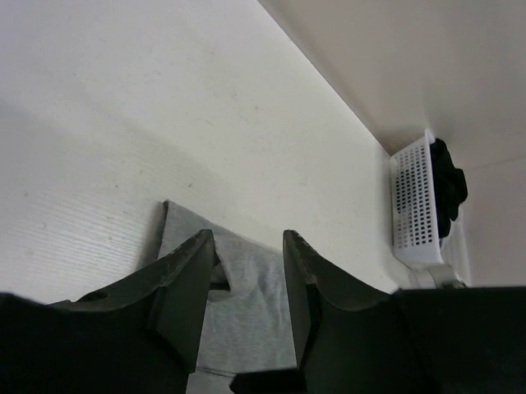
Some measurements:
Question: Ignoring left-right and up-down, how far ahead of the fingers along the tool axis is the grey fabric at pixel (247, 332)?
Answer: about 2.4 cm

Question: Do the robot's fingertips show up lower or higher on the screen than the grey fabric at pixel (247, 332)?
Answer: higher

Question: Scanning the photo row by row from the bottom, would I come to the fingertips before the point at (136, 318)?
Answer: no

